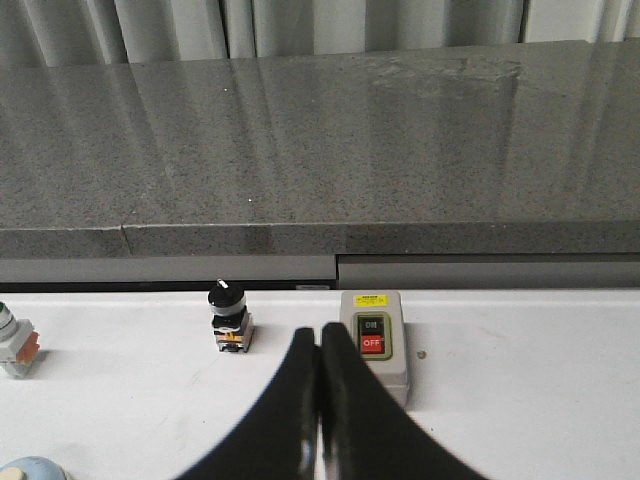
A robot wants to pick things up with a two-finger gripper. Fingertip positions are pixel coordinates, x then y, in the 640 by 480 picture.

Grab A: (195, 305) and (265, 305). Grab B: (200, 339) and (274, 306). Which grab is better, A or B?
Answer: A

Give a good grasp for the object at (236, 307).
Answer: [[200, 311], [257, 308]]

